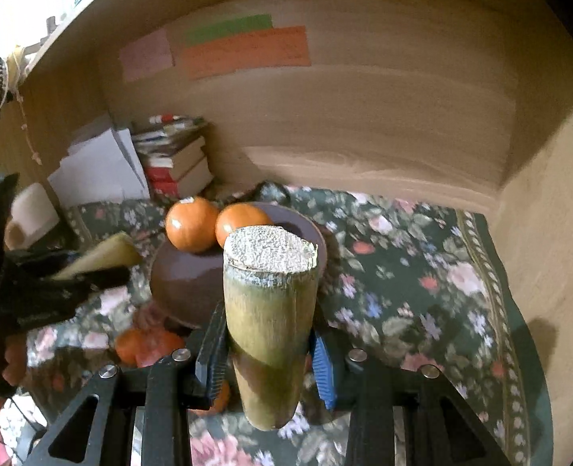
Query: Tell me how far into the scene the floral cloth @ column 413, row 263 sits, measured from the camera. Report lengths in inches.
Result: 10in or so.
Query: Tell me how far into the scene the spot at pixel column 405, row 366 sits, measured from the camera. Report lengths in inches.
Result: 7in or so.
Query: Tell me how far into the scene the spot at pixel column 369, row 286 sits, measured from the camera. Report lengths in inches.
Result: 9in or so.
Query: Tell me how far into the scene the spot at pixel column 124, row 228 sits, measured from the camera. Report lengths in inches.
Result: 13in or so.
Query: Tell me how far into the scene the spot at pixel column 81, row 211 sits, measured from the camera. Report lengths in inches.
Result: 13in or so.
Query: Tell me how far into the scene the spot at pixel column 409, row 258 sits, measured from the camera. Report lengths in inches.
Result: 10in or so.
